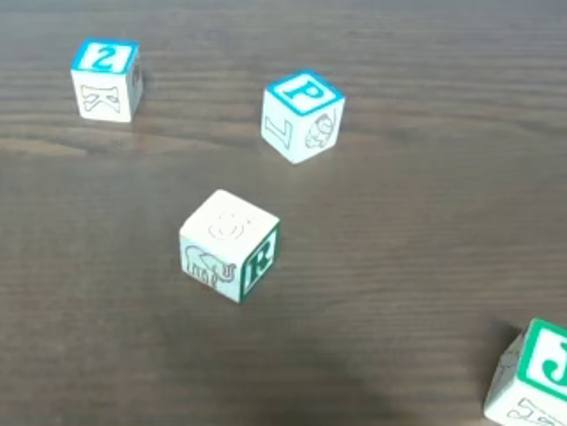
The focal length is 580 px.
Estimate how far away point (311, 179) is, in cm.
29.1
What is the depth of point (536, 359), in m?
0.198
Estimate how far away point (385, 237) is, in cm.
26.9
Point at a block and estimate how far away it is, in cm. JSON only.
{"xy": [232, 232], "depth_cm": 22.8}
